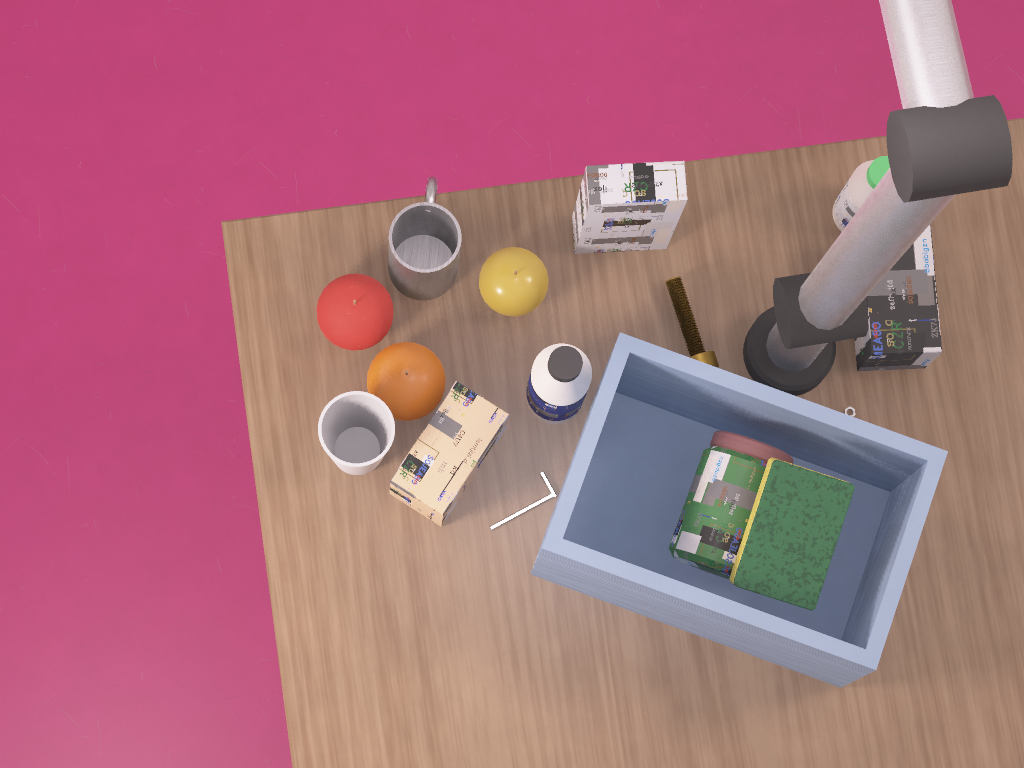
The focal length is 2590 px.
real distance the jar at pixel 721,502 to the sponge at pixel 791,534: 0.07 m
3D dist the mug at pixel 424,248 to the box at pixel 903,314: 0.45 m
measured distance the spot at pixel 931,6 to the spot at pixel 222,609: 1.69 m
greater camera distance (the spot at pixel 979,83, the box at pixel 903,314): The spot at pixel 979,83
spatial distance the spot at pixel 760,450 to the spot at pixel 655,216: 0.23 m
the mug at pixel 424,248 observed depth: 2.41 m
